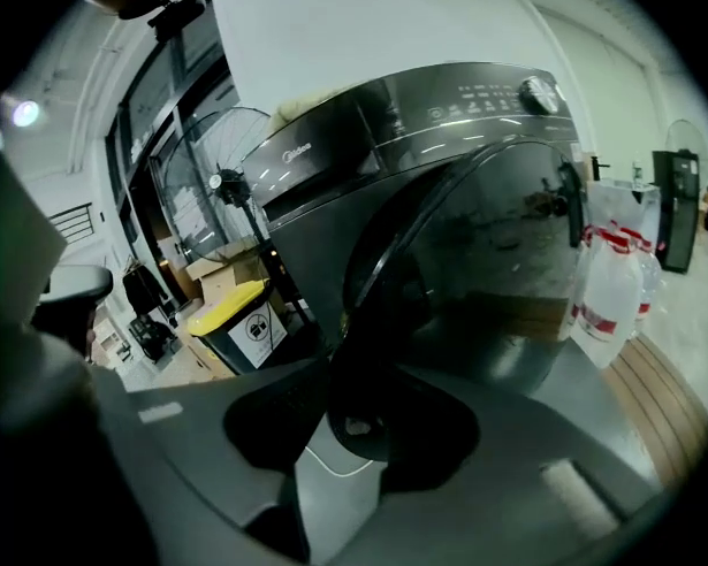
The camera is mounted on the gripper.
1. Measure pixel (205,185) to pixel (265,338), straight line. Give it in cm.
roughly 164.3 cm
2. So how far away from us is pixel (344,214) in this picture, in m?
roughly 0.229 m
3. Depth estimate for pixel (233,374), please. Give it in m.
roughly 0.830 m
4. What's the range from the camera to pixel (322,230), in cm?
roughly 24.6 cm
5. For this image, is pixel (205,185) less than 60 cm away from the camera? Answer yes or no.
no
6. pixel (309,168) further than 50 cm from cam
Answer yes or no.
no
